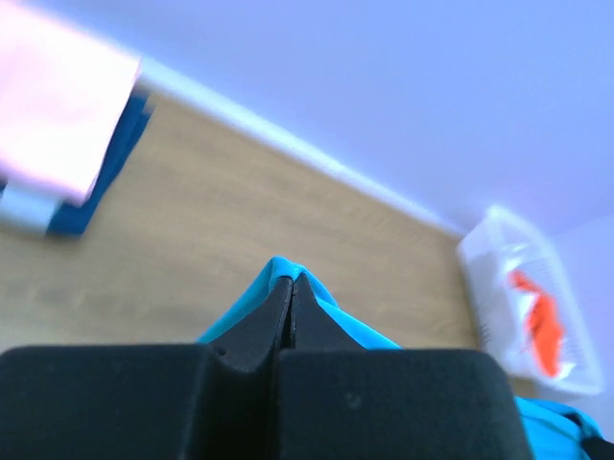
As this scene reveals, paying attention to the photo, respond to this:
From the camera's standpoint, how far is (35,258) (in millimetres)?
343

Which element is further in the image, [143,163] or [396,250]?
[396,250]

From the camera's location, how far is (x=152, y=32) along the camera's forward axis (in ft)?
1.586

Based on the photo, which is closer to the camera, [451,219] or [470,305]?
[470,305]

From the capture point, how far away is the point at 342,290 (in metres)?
0.562

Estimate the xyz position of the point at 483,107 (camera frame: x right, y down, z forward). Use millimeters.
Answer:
(264, -193, 568)

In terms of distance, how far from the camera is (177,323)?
0.396 meters

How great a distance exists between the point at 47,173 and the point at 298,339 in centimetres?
33.6

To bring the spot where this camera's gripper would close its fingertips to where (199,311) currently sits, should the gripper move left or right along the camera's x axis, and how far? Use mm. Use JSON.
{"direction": "left", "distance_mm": 116}

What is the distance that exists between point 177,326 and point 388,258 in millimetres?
393

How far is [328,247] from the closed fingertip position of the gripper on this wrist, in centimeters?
43.8

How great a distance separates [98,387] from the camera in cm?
3.1

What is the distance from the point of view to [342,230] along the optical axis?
0.624 m

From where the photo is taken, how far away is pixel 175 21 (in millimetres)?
472

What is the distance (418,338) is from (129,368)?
643 mm

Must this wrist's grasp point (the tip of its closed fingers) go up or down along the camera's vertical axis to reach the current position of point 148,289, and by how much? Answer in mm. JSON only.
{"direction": "down", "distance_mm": 39}

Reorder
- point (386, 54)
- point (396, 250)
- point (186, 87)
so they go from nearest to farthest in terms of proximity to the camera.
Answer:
point (386, 54), point (186, 87), point (396, 250)

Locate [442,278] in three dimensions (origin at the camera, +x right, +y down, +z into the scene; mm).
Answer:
(265, 87, 746)

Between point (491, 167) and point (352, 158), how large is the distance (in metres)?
0.255

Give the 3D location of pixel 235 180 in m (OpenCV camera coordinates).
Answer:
(-0.105, -0.076, 0.531)

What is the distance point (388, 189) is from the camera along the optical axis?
0.738 meters

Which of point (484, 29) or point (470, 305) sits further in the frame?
point (470, 305)

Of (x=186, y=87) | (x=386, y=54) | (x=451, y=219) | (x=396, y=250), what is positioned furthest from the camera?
(x=451, y=219)

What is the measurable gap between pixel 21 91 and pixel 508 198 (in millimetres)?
789

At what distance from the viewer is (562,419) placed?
1.055 ft

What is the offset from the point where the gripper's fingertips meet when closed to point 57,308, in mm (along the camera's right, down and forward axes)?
(-222, 48, 187)

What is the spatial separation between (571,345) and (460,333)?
27.0 centimetres
